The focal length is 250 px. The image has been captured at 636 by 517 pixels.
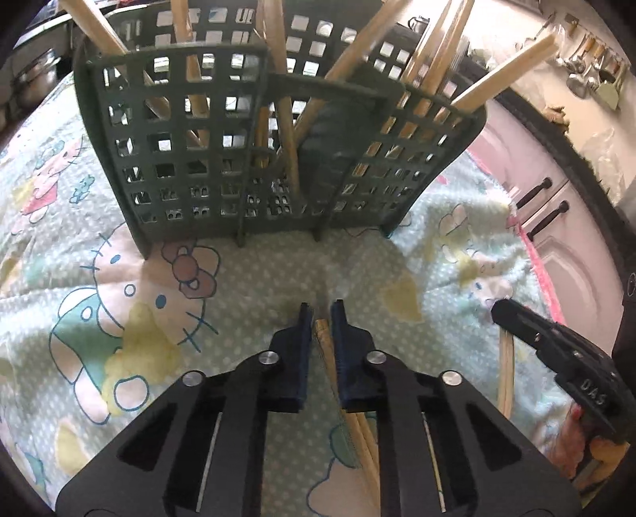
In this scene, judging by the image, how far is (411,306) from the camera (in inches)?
5.76

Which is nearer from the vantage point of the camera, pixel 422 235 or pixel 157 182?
pixel 157 182

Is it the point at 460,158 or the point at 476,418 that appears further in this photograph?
the point at 460,158

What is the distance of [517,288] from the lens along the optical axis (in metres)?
0.204

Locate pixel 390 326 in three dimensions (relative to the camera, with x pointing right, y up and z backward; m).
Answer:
(0.043, -0.042, -0.134)

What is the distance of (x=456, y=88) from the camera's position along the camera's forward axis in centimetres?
10.1

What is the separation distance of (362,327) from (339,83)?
116 millimetres

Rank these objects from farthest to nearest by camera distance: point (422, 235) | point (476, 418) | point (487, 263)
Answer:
point (487, 263), point (422, 235), point (476, 418)

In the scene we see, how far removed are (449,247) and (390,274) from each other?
0.083 metres

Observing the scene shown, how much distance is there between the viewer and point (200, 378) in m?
0.066

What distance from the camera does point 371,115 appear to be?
0.281 feet

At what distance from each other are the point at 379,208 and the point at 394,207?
1.2 centimetres

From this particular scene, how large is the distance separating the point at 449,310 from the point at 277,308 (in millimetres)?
122

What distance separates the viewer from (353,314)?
0.131m

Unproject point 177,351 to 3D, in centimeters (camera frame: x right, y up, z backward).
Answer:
(-6.5, -4.5, -9.3)

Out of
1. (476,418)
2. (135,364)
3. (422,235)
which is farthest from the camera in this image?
(422,235)

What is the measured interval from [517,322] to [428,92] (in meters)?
0.137

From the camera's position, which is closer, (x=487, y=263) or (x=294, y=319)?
(x=294, y=319)

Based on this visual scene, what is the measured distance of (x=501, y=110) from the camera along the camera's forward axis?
13.72 inches

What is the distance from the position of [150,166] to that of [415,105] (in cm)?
11.1

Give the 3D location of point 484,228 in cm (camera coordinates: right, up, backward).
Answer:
(19.6, 3.0, -23.9)

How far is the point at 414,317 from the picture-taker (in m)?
0.143

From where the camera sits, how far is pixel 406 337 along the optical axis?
0.438ft
